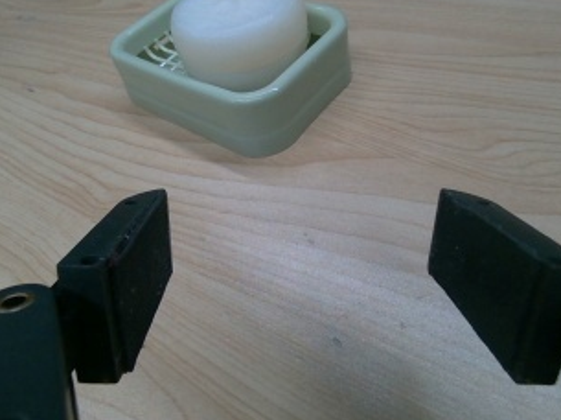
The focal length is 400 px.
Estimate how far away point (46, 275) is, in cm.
17.6
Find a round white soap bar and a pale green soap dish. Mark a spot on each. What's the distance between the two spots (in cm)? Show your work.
Round white soap bar: at (240, 32), depth ~ 17.5 cm
Pale green soap dish: at (252, 122), depth ~ 17.9 cm
Difference across the image ~ 3.9 cm
Depth difference = 17.9 - 17.5 = 0.4 cm
Total distance = sqrt(difference across the image**2 + depth difference**2) = sqrt(3.9**2 + 0.4**2) = 3.9 cm
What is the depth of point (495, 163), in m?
0.168
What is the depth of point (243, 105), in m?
0.174
